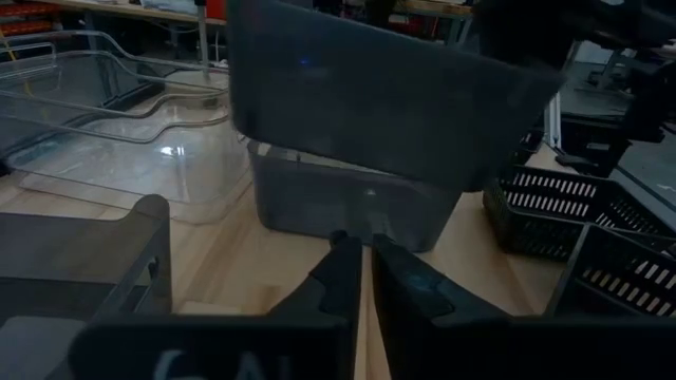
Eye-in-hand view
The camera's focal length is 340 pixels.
Point (463, 272) is at a depth of 31.5 centimetres.
In this image, the depth of point (596, 149) is roughly 74.1 centimetres.
The estimated depth of point (278, 68) from the camera is 19.3 centimetres.
The distance separating point (327, 76) and point (463, 272) is roughly 22.0 centimetres.
Measured from the camera, the farther of point (327, 76) and point (100, 221) is point (100, 221).
